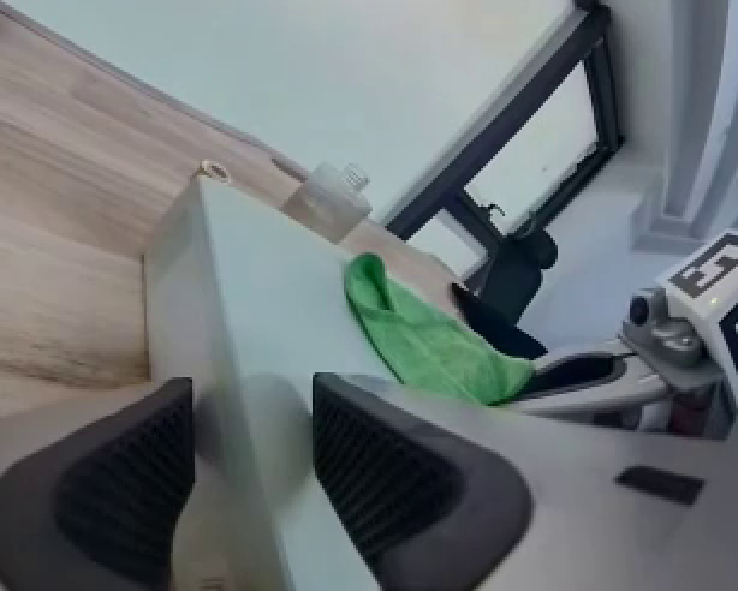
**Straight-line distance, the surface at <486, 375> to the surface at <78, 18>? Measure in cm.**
That's roughly 85.7 cm.

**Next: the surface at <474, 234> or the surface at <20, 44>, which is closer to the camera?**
The closer one is the surface at <20, 44>.

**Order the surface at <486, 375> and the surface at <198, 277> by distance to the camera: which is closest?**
The surface at <198, 277>, it seems.

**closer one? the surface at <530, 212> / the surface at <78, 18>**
the surface at <78, 18>

